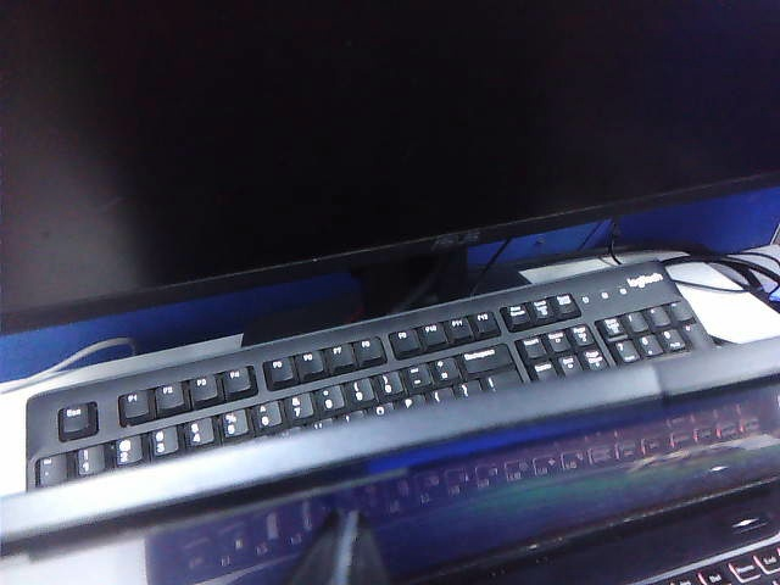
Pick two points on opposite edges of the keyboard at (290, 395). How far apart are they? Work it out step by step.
Actual size ≈ 43.9 cm
Edge pixels: (26, 454), (691, 307)
Size in the image = √((691 − 26)² + (454 − 307)²) = 681 px
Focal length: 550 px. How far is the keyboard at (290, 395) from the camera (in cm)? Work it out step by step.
Depth = focal length × actual size / size in the image = 550 × 43.9 / 681 = 35.5 cm
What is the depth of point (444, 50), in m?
0.24
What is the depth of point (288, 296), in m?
0.47
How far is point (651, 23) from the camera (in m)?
0.27
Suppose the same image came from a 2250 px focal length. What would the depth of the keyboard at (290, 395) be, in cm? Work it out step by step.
Depth = focal length × actual size / size in the image = 2250 × 43.9 / 681 = 145.0 cm
